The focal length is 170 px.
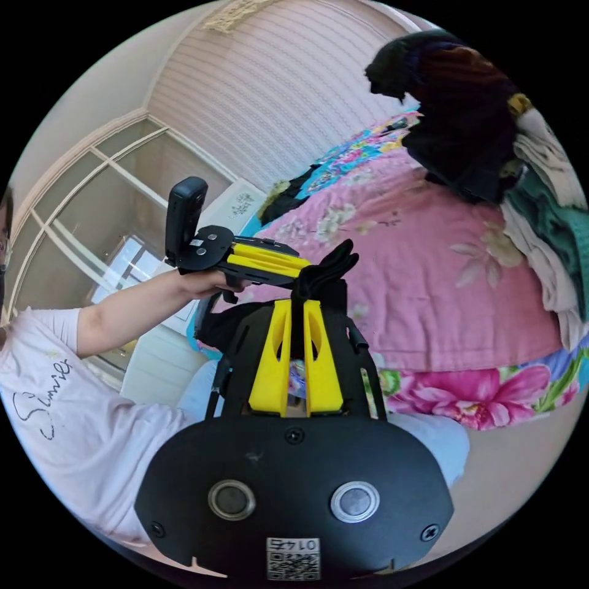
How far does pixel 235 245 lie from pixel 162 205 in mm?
2332

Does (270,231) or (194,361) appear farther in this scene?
(194,361)

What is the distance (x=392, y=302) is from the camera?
32.5 centimetres

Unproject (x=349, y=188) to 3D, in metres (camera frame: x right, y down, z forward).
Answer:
(0.255, -0.541, 0.707)

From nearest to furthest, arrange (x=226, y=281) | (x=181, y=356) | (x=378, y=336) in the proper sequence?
1. (x=226, y=281)
2. (x=378, y=336)
3. (x=181, y=356)

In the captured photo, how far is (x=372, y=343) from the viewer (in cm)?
31.8

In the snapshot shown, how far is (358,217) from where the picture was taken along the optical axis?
1.842 feet

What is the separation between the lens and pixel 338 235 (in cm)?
59.2

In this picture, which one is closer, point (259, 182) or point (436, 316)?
point (436, 316)

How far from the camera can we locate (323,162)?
1490mm

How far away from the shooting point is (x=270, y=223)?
142.4 centimetres

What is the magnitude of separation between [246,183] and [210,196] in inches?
24.67

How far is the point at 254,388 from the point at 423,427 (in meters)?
0.355

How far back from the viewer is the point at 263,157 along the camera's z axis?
198.4 cm

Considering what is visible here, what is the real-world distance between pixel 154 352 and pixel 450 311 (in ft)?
7.495

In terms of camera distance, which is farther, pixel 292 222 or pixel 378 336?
pixel 292 222

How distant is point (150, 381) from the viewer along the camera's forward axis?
138.0cm

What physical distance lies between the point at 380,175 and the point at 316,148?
71.87 inches

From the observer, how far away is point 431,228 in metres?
0.318

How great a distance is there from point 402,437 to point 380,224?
54.0 cm

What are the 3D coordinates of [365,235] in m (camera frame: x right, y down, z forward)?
(0.208, -0.195, 0.473)

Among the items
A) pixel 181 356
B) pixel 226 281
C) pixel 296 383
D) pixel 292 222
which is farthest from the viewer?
pixel 181 356

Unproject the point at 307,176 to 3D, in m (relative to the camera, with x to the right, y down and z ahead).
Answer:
(0.111, -1.246, 1.466)
